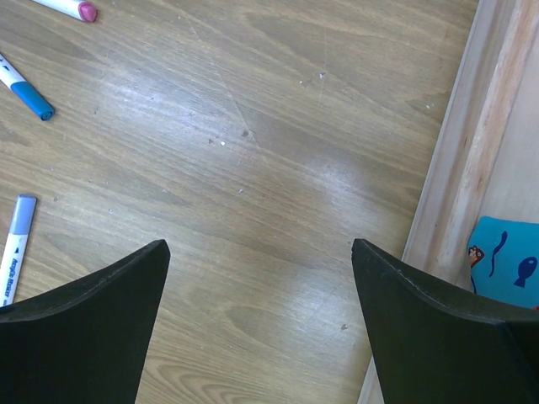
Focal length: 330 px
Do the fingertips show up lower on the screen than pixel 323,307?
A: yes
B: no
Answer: B
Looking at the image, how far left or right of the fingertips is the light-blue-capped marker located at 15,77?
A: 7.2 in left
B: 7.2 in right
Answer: A
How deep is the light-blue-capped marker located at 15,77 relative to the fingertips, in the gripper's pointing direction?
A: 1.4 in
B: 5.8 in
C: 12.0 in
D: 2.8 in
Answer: B
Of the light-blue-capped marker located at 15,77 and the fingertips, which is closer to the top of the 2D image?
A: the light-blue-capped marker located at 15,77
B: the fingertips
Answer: A
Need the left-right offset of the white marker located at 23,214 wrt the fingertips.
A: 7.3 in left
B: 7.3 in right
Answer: A
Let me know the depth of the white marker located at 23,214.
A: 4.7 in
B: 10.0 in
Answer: B
